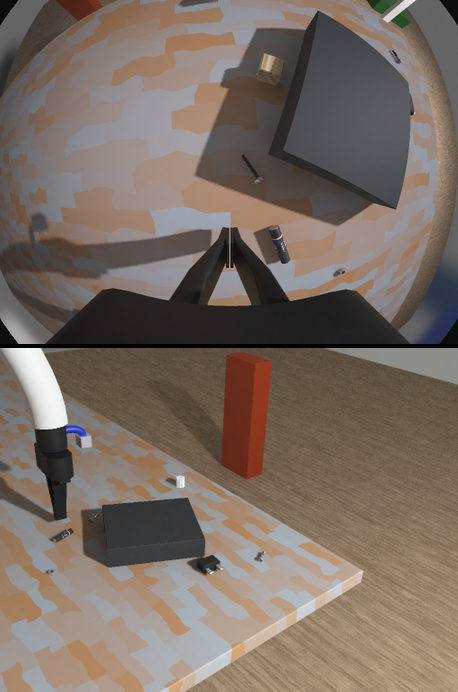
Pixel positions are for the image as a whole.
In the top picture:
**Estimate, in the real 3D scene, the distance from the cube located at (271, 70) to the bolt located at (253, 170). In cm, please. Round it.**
9

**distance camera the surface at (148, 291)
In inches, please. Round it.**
6

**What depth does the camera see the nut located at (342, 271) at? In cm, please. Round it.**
16

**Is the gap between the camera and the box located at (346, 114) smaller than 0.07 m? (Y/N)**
N

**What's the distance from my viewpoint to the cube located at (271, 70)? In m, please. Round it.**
0.13

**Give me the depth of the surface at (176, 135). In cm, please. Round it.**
15

